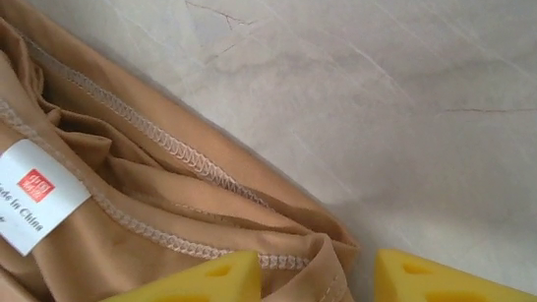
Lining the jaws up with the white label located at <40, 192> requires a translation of 8.3 centimeters left and 0.3 centimeters up.
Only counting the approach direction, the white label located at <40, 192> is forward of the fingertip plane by 2.7 centimeters.
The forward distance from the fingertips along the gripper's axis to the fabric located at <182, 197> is 3.9 centimeters.
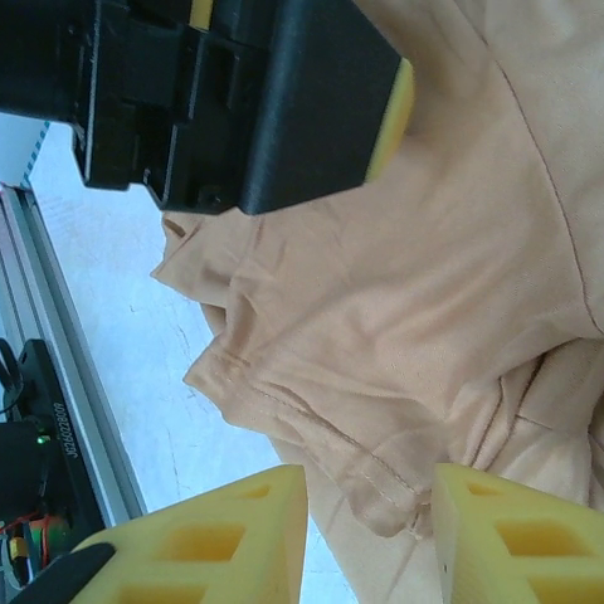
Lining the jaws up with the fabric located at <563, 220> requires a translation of 5.3 centimeters right and 3.3 centimeters up.
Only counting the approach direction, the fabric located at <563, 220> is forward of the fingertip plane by 6.3 centimeters.
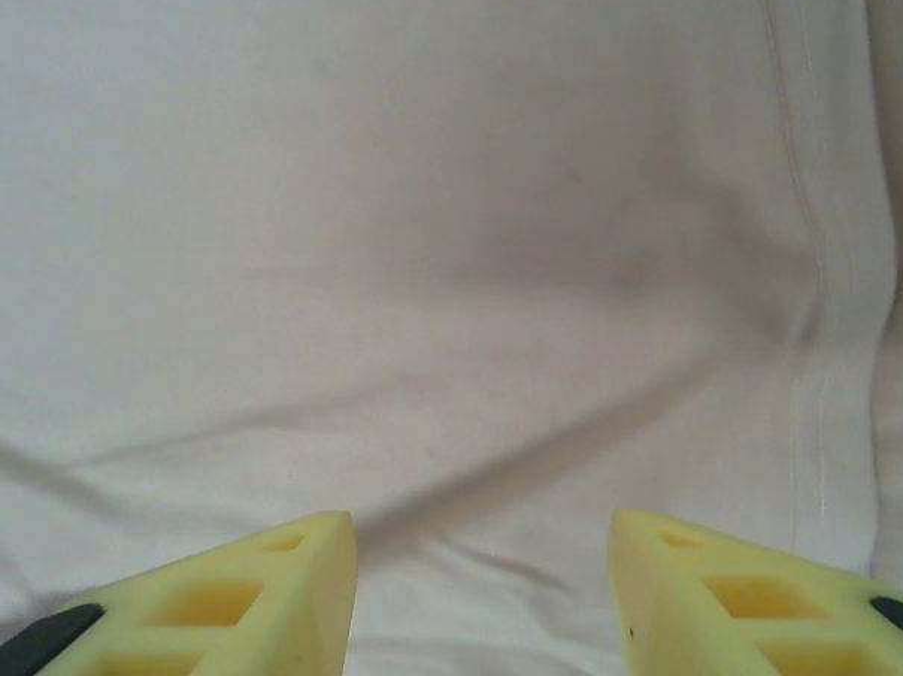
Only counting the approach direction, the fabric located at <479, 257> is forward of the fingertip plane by 6.5 centimeters.
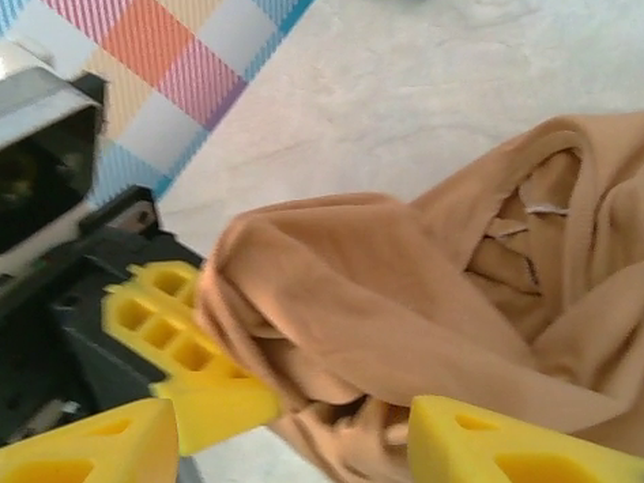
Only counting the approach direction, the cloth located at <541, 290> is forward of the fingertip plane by 18.5 centimeters.
